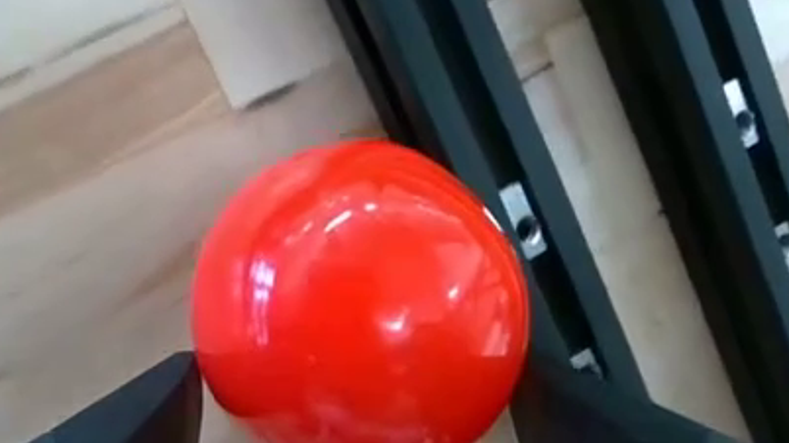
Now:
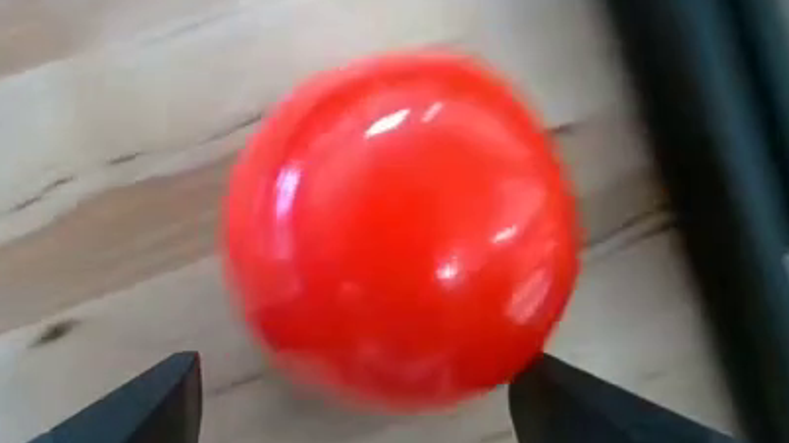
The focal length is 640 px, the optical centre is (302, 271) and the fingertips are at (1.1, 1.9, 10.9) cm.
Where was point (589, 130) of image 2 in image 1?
[315, 84]
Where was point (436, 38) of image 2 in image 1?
[142, 4]
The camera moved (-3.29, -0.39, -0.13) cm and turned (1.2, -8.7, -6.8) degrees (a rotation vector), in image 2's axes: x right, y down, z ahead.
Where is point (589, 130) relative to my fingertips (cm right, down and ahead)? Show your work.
In image 1: (315, 84)
Lens distortion: small
With the camera's turn undone = (315, 84) rotated by (-1.2, 8.7, 6.8) degrees = (434, 104)
Parallax in x = 434 - 589 = -155 px
Pixels from centre = 434 - 302 = 132 px
Depth = (focal length * move right - pixels from centre * move ahead) / parallax = (640 * (-3.29) - 132 * (-0.13)) / (-155) = (-2105.6 - (-17.16)) / (-155) = -2088.44 / (-155) = 13.5 cm
Right of the camera = (x - centre x) * depth / focal length = (589 - 302) * 13.5 / 640 = 6.1 cm
Down from the camera = (y - centre y) * depth / focal length = (130 - 271) * 13.5 / 640 = -3.0 cm
From the fingertips = (right, down, depth) - fingertips = (6.1, -3.0, 13.5) - (1.1, 1.9, 10.9) = (5.0, -4.9, 2.6) cm
Between the fingers? no
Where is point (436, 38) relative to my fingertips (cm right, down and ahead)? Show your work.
In image 1: (142, 4)
Lens distortion: small
With the camera's turn undone = (142, 4) rotated by (-1.2, 8.7, 6.8) degrees = (274, 14)
Parallax in x = 274 - 436 = -162 px
Pixels from centre = 274 - 302 = -28 px
Depth = (focal length * move right - pixels from centre * move ahead) / parallax = (640 * (-3.29) - (-28) * (-0.13)) / (-162) = (-2105.6 - 3.64) / (-162) = -2109.24 / (-162) = 13.0 cm
Right of the camera = (x - centre x) * depth / focal length = (436 - 302) * 13.0 / 640 = 2.7 cm
Down from the camera = (y - centre y) * depth / focal length = (38 - 271) * 13.0 / 640 = -4.7 cm
From the fingertips = (right, down, depth) - fingertips = (2.7, -4.7, 13.0) - (1.1, 1.9, 10.9) = (1.6, -6.6, 2.1) cm
Between the fingers? no
